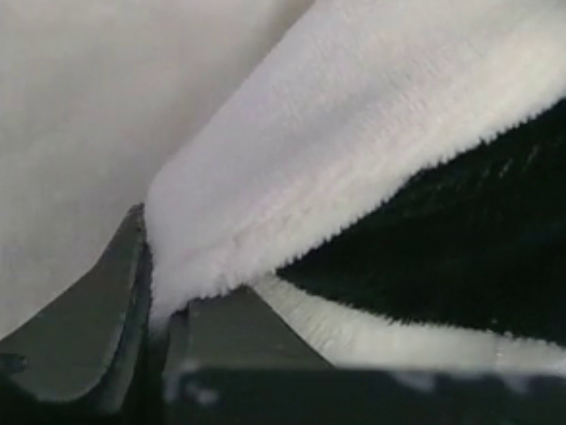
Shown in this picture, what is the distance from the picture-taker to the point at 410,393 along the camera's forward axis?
0.034 metres

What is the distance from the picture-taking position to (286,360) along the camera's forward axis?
0.254ft

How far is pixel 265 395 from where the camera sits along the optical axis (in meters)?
0.033

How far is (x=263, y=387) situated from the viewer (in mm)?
34

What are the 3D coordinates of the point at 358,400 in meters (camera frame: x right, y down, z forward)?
(0.003, 0.008, 0.034)

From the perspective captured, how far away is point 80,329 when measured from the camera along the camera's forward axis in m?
0.085

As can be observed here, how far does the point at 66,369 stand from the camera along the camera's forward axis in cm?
7.2

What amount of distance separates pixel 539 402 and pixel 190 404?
1.5 cm

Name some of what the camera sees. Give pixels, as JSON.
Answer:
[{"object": "pillowcase", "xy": [366, 124]}]

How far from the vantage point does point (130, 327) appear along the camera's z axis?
0.285ft

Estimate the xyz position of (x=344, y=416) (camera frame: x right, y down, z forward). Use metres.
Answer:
(0.002, 0.008, 0.033)

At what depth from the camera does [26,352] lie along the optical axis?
77mm
